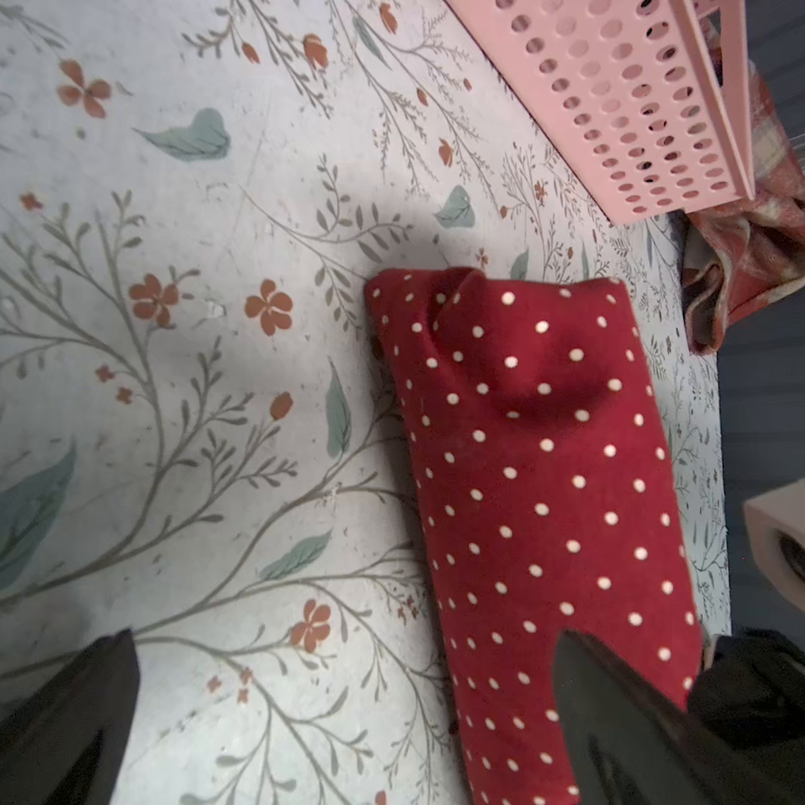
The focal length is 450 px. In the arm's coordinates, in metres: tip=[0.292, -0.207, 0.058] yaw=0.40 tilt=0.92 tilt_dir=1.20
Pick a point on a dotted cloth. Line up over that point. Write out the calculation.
Dotted cloth: pixel (516, 361)
Spot straight below the gripper: (235, 610)
Error right in the image ≈ 0.062 m
Error up in the image ≈ 0.066 m
Image right, in the arm's axes = (cos(yaw), sin(yaw)) = (cos(0.40), sin(0.40)) = (0.921, 0.389)
Image up, in the arm's axes = (-sin(yaw), cos(yaw)) = (-0.389, 0.921)
Move = error right · image right + error up · image up = 0.062 · (0.921, 0.389) + 0.066 · (-0.389, 0.921) = (0.031, 0.085) m
New position = tip + move = (0.292, -0.207) + (0.031, 0.085) = (0.323, -0.122) m
Distance to move = √(0.031² + 0.085²) = 0.090 m
Lined up before the move (within 0.02 m)? 0.090 ≥ 0.02, so no
